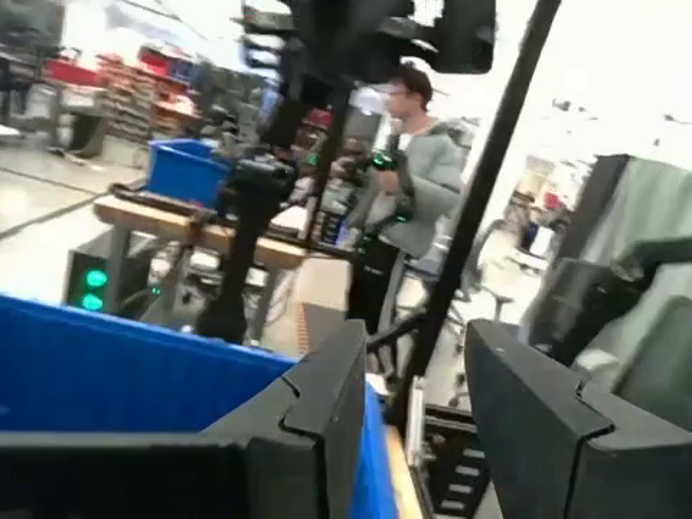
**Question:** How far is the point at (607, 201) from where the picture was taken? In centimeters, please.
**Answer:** Approx. 293.1 cm

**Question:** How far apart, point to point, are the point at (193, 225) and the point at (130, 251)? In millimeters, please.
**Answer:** Approx. 346 mm

